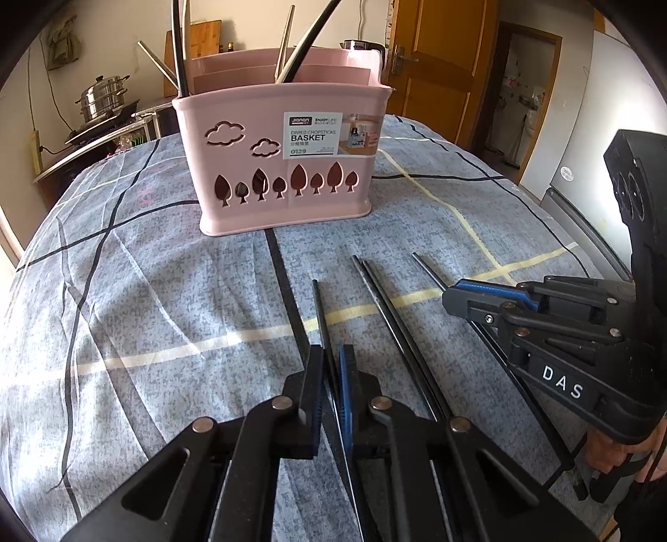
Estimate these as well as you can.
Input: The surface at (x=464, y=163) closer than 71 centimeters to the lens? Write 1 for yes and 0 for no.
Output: 1
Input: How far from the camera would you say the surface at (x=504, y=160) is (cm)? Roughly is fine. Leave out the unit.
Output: 266
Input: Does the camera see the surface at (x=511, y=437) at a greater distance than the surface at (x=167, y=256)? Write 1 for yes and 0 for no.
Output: 0
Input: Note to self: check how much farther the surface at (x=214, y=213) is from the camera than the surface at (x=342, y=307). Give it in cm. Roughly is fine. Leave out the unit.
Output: 3
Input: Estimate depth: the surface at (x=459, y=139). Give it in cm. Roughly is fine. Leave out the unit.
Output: 142
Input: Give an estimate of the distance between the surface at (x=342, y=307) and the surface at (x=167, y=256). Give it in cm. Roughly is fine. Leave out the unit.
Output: 13
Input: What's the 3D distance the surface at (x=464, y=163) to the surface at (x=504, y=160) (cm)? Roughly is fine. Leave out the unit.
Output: 361
